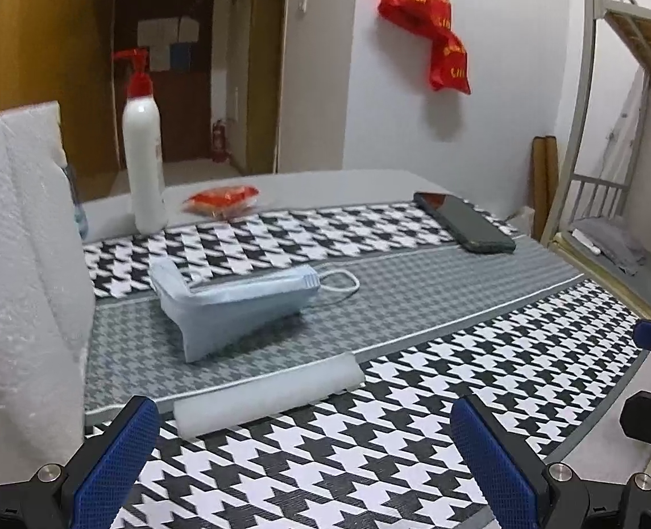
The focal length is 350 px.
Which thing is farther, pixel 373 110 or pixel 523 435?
pixel 373 110

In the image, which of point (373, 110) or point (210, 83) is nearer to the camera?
point (373, 110)

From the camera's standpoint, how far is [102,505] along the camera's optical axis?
0.185ft

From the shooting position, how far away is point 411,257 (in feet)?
1.136

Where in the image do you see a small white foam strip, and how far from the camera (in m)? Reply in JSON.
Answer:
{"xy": [270, 400], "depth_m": 0.178}

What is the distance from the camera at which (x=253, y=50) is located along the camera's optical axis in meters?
2.329

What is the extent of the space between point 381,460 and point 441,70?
1.562 m

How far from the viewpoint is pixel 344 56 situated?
1.254 meters

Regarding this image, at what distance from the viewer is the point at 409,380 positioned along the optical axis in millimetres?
205

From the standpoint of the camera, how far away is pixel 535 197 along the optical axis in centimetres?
197.3

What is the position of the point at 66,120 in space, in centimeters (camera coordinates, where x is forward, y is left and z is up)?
(140.4, 138.2, 83.1)

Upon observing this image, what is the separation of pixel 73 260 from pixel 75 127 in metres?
2.088

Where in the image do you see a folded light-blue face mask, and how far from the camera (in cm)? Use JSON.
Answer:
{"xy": [233, 306], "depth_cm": 19.3}

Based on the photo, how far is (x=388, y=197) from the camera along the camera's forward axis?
50.6 cm

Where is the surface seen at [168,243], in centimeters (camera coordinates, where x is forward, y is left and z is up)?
(33.1, 15.9, 2.3)

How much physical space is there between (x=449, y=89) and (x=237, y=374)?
1670 millimetres

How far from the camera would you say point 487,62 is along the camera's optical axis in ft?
4.727

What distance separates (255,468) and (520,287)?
0.301 meters

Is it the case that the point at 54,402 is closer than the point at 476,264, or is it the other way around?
the point at 54,402
